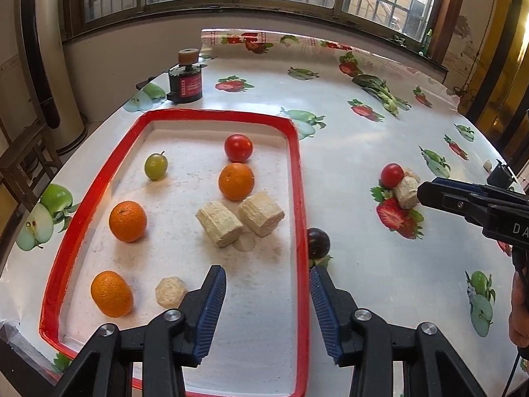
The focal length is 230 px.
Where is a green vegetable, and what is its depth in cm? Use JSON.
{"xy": [377, 91], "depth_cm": 47.0}
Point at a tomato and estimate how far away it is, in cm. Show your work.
Pixel: (238, 148)
Opposite edges: (224, 148), (253, 148)
Span in pixels = 253 − 224 = 29 px
Actual span ≈ 3.2 cm
Distance = focal length × actual span ÷ span in pixels = 230 × 3.2 ÷ 29 = 25.4 cm
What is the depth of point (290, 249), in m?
0.202
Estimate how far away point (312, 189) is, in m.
0.251
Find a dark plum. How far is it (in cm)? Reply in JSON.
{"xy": [317, 243], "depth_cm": 18.7}
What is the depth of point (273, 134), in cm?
29.8
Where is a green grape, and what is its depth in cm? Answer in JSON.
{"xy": [155, 166], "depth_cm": 21.9}
